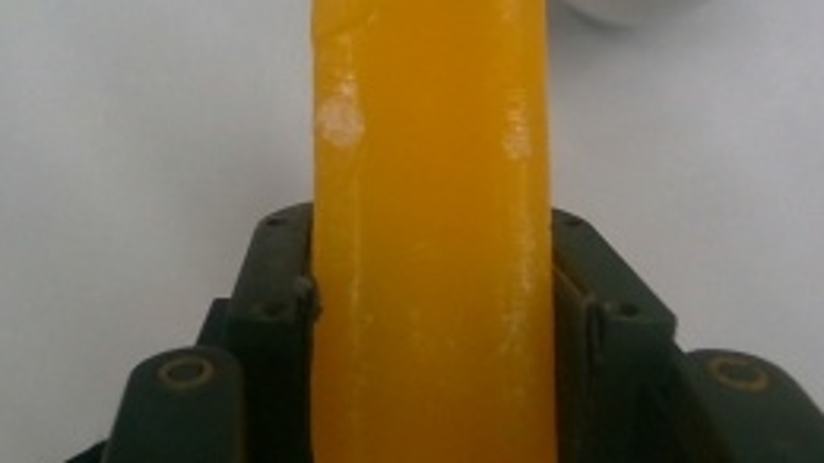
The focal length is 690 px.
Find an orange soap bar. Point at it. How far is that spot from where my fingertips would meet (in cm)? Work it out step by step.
Where the fingertips would meet: pixel (414, 274), depth ~ 11.2 cm
Orange soap bar: pixel (432, 239), depth ~ 8.4 cm
Forward = object depth - fingertip depth = 8.4 - 11.2 = -2.8 cm
Right of the fingertips ~ 0.0 cm
Down from the fingertips ~ -0.6 cm
Total distance = sqrt(forward**2 + right**2 + down**2) = sqrt((-2.8)**2 + 0.0**2 + (-0.6)**2) = 2.9 cm
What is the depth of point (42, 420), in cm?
20.7
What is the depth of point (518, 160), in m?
0.084
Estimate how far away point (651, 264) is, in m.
0.217
